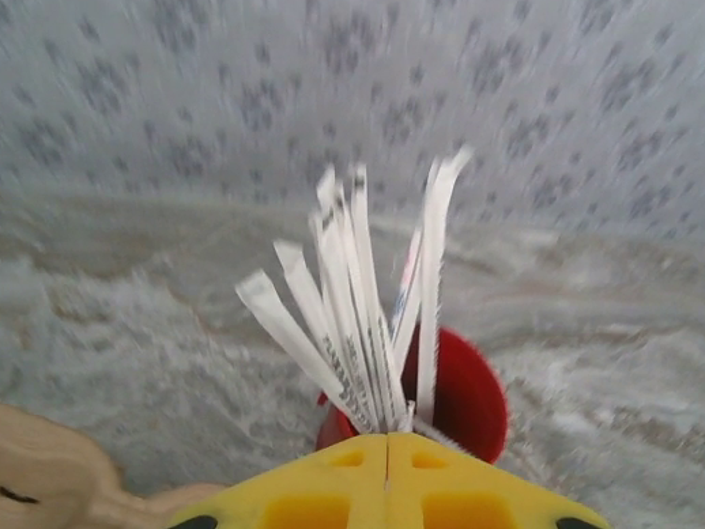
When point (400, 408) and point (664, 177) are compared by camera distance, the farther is point (664, 177).
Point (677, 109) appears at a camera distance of 446 millimetres.
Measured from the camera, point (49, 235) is 441 millimetres away.
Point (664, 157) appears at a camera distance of 494 millimetres.
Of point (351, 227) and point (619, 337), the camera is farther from point (619, 337).
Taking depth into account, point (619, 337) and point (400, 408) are 268 millimetres apart.
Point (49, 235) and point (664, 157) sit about 552 millimetres from each other.
